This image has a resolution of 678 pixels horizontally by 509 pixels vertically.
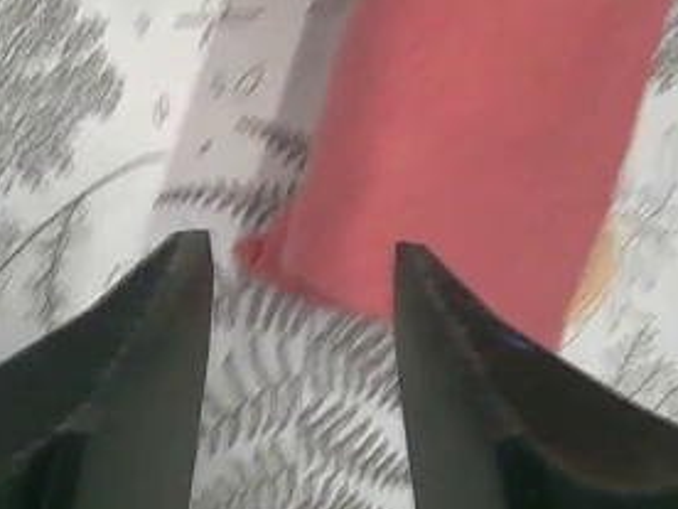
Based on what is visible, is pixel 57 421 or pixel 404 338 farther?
pixel 404 338

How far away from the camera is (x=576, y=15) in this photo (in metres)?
0.203

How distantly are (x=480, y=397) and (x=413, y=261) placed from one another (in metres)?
0.048

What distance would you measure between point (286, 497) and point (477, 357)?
181 mm

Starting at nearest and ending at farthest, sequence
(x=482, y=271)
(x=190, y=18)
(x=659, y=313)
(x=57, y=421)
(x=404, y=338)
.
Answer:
(x=57, y=421), (x=404, y=338), (x=482, y=271), (x=190, y=18), (x=659, y=313)

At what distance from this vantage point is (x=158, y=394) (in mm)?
88

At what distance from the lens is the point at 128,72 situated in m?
0.229

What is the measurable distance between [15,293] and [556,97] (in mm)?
133

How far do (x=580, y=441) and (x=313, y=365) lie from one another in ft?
0.611

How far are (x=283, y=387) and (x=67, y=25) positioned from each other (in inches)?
4.27

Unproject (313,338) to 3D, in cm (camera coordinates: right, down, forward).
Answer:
(-0.7, 2.2, 26.1)

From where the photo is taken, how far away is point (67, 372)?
0.092 metres

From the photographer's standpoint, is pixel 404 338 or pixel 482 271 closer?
pixel 404 338

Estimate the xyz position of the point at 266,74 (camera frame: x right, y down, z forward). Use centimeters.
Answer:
(-1.8, -4.6, 24.3)

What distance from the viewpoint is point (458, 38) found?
192mm

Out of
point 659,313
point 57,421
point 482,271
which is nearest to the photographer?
point 57,421

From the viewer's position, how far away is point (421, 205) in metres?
0.197

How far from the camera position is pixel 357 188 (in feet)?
0.630

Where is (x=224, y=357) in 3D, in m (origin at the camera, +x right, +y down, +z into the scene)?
(-0.012, 0.011, 0.104)

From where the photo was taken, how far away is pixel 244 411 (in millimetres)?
257

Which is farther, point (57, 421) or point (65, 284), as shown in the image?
point (65, 284)

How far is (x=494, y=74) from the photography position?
0.648 ft

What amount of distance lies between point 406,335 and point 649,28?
5.80 inches
